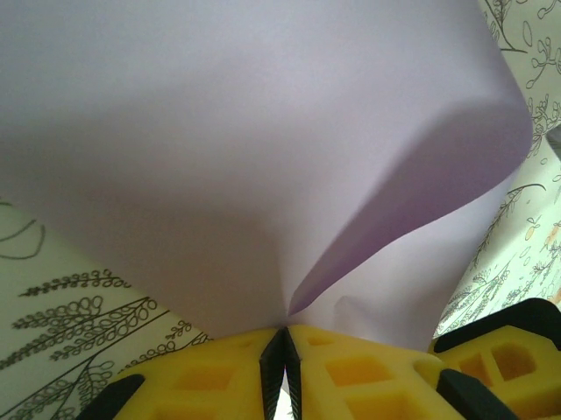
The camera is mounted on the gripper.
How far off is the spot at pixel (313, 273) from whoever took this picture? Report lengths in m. 0.091 meters
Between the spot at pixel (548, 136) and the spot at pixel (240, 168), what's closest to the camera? The spot at pixel (240, 168)
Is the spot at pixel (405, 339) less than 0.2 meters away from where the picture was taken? Yes
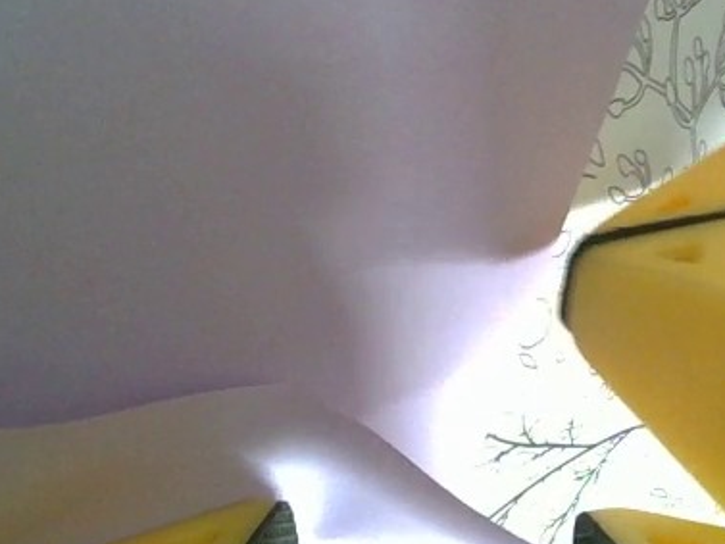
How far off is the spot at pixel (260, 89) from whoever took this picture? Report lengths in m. 0.081 meters
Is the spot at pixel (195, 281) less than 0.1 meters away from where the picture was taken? Yes
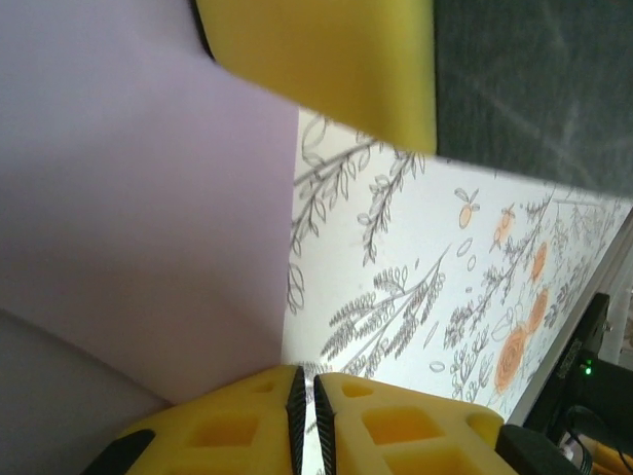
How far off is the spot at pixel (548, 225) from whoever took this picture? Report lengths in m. 0.218 meters
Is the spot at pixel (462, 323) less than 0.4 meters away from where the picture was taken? Yes
